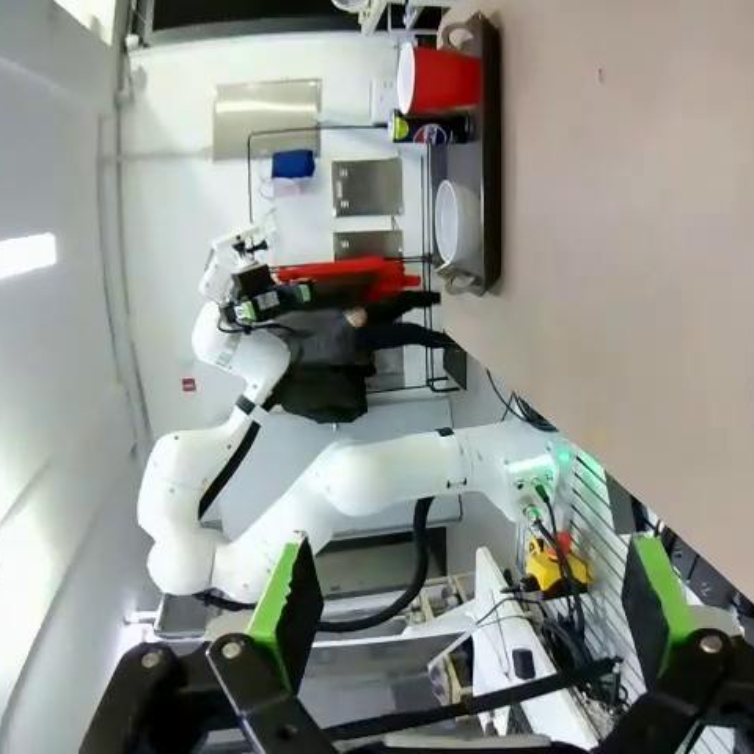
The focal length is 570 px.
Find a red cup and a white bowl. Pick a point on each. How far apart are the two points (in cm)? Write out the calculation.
Red cup: pixel (435, 79), depth ≈ 63.8 cm
White bowl: pixel (457, 203), depth ≈ 71.8 cm
Offset in the image plane ≈ 14.6 cm
Depth offset = 71.8 − 63.8 = 8.0 cm
Straight-line distance = √(offset in the image plane² + depth offset²) = √(14.6² + 8.0²) = 16.6 cm
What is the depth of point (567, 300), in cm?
56.1
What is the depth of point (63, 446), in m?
2.870
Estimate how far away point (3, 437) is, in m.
2.204
